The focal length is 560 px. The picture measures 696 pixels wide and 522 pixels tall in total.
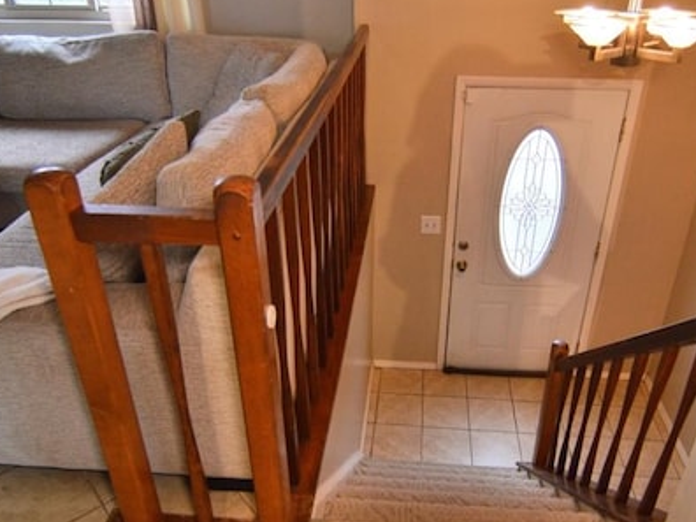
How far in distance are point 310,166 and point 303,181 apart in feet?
0.30

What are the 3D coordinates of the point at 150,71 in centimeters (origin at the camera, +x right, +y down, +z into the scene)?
(-119, -115, 354)

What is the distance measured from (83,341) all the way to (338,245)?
4.44 ft

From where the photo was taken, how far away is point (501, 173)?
333 centimetres

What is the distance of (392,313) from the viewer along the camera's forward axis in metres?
3.85

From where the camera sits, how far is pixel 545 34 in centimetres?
293

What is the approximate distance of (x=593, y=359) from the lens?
2.10 meters

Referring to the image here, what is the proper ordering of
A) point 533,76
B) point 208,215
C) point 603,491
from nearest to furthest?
1. point 208,215
2. point 603,491
3. point 533,76

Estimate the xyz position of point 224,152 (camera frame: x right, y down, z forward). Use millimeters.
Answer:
(-314, -278, 1473)

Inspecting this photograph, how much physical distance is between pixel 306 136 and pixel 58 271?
65 cm

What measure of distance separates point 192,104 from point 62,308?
2.59 m

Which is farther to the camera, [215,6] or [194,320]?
[215,6]

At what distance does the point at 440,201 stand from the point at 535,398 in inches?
59.7

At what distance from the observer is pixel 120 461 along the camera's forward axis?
55.9 inches

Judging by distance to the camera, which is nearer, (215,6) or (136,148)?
(136,148)

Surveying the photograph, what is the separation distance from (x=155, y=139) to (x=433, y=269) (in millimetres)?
2251

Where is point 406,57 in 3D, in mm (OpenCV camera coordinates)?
(326, -1107, 3081)

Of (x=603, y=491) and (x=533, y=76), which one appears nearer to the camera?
(x=603, y=491)

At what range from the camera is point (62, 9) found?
4101 millimetres

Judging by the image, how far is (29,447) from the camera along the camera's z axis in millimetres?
1716

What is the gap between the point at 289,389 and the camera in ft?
4.92

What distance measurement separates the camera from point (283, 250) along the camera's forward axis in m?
1.55

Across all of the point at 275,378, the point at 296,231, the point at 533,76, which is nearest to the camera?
the point at 275,378
